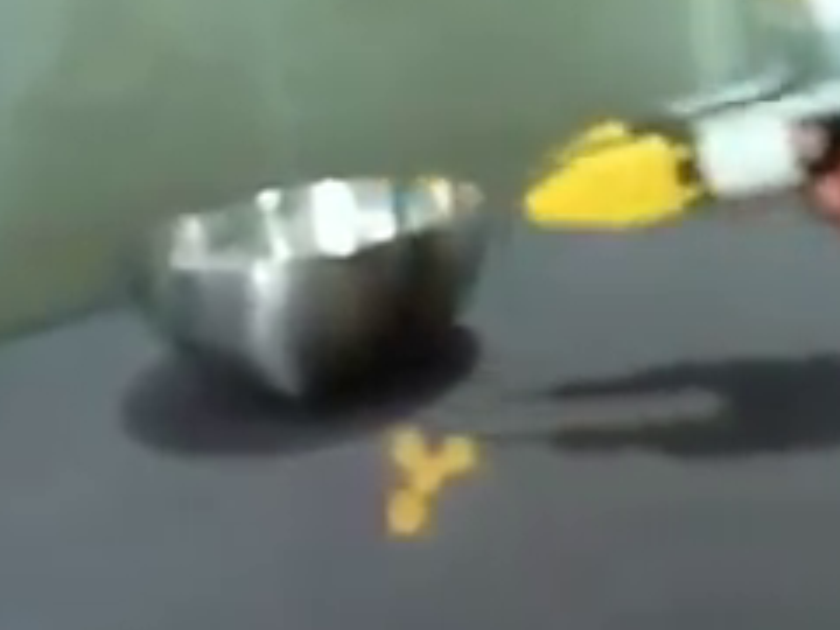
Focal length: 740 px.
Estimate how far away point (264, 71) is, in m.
0.675
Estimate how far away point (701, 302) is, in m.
0.455
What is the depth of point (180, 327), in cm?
33.7
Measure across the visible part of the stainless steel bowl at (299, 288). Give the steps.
True size ≈ 16.5 cm
Edge pixels: (138, 288), (470, 288)
Apparent size = 470 − 138 = 332 px
